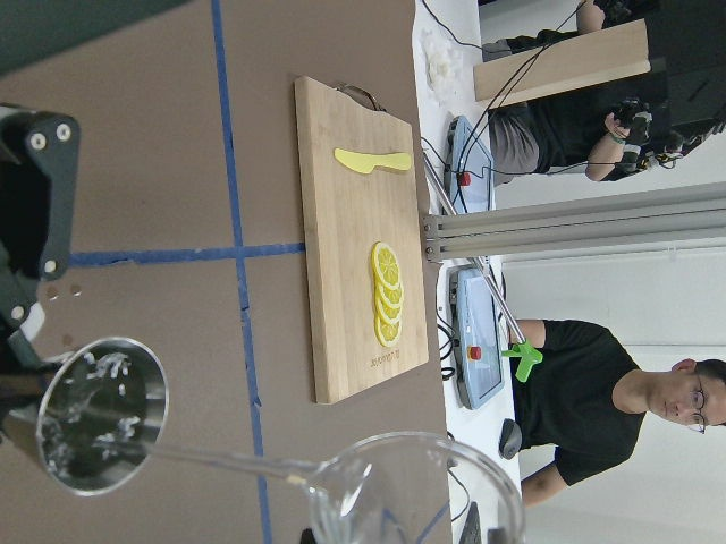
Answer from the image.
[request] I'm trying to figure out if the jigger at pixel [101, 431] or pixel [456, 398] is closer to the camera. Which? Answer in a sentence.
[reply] The nearer one is the jigger at pixel [101, 431].
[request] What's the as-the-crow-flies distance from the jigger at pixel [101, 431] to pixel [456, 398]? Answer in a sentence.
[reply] They're about 98 cm apart.
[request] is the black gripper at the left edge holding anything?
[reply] Yes, it appears to be holding a shiny metal cup.
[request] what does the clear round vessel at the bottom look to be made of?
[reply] clear glass or clear plastic
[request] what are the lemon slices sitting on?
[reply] The lemon slices are on the cutting board, next to a yellow knife.
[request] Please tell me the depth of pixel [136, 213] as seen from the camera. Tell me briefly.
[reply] Roughly 37 cm from the viewpoint.
